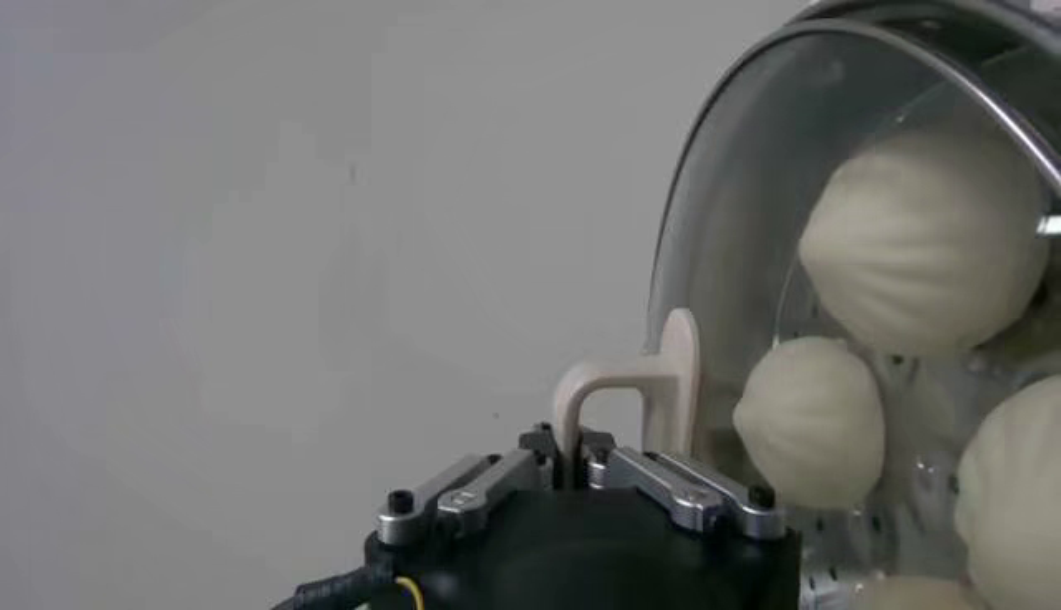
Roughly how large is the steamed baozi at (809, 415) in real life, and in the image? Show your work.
Physical size ≈ 7.4 cm
Endpoints: (809, 338), (809, 506)
Size in pixels = 506 − 338 = 168 px
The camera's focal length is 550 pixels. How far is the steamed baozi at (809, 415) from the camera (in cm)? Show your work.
Distance = focal length × physical size ÷ size in pixels = 550 × 7.4 ÷ 168 = 24.2 cm
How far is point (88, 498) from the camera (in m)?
0.54
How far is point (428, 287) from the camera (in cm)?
51.3
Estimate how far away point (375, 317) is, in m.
0.52
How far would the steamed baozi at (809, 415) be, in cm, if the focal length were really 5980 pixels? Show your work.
Distance = focal length × physical size ÷ size in pixels = 5980 × 7.4 ÷ 168 = 263.4 cm
